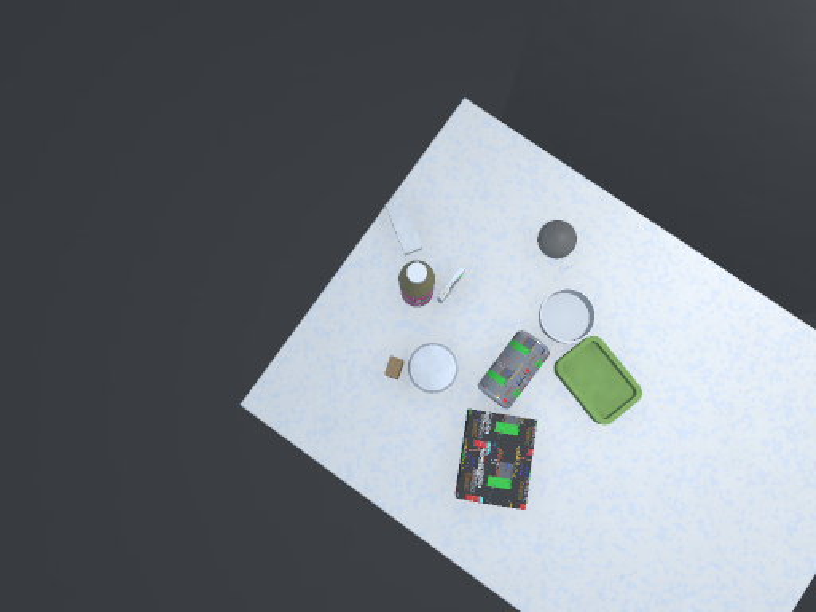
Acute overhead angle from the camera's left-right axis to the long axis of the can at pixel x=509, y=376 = 52 degrees
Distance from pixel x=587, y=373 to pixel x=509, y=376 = 15.3 cm
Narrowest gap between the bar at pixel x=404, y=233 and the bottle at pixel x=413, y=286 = 3.7 cm
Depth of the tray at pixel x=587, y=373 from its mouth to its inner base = 2.0 cm
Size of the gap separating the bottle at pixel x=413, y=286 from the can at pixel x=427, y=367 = 6.8 cm
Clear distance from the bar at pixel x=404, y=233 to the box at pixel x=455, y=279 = 7.5 cm
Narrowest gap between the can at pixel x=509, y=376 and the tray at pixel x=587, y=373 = 2.0 cm
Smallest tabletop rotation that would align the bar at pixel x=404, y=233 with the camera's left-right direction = 68 degrees
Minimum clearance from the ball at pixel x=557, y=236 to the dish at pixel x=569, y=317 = 5.2 cm
